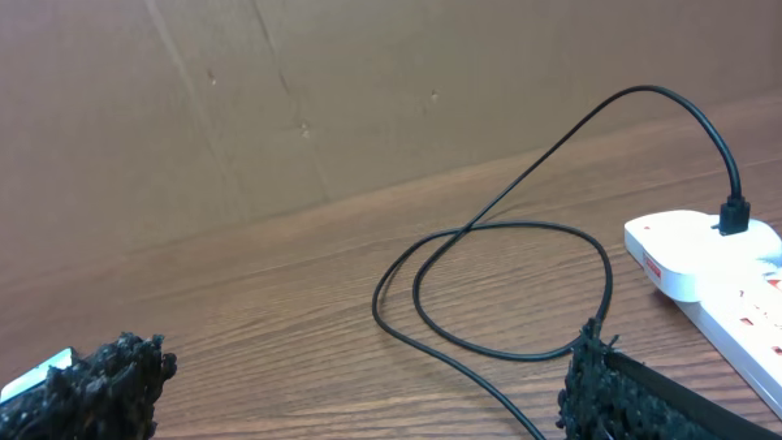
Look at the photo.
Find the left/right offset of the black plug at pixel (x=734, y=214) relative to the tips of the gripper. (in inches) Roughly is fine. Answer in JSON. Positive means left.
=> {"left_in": -9}
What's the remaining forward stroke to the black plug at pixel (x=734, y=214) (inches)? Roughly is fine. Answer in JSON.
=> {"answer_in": 6}
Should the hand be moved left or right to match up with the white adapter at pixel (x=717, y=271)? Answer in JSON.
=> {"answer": "right"}
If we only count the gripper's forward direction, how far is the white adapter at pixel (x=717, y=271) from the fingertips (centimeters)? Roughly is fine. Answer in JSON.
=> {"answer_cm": 15}
